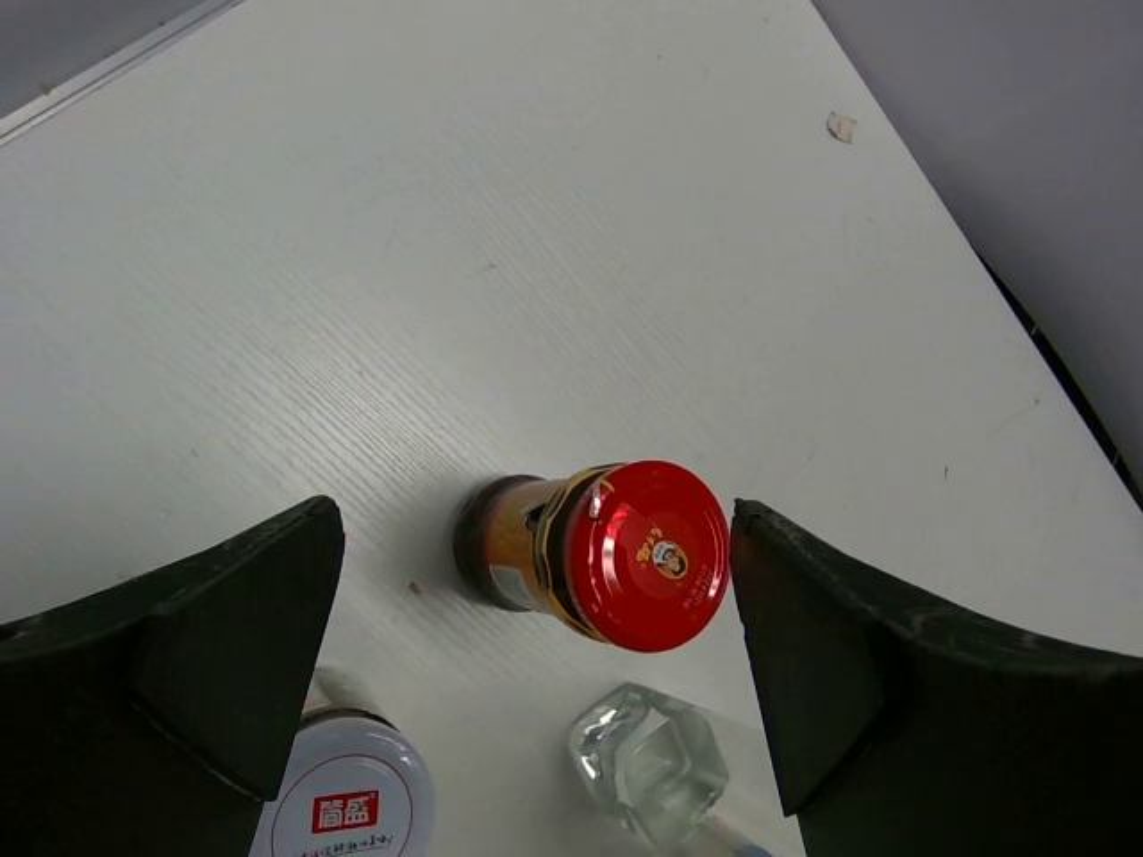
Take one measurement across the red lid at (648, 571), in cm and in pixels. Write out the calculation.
Real size ≈ 6.4 cm
Edge pixels: (648, 461), (648, 650)
Size in pixels = 650 − 461 = 189 px
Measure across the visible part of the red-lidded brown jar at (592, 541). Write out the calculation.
Real size ≈ 5.7 cm
Edge pixels: (592, 468), (592, 638)
Size in pixels = 638 − 468 = 170 px
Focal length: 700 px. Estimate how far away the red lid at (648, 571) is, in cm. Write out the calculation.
Depth = focal length × real size / size in pixels = 700 × 6.4 / 189 = 23.7 cm
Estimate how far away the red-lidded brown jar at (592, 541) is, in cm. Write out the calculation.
Depth = focal length × real size / size in pixels = 700 × 5.7 / 170 = 23.5 cm
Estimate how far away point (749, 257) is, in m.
0.453
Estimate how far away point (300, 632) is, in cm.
12.5
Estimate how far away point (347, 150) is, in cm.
34.2
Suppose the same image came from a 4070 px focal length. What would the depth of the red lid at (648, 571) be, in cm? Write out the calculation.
Depth = focal length × real size / size in pixels = 4070 × 6.4 / 189 = 137.8 cm
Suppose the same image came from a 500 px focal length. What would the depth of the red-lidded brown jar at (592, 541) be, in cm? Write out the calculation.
Depth = focal length × real size / size in pixels = 500 × 5.7 / 170 = 16.8 cm
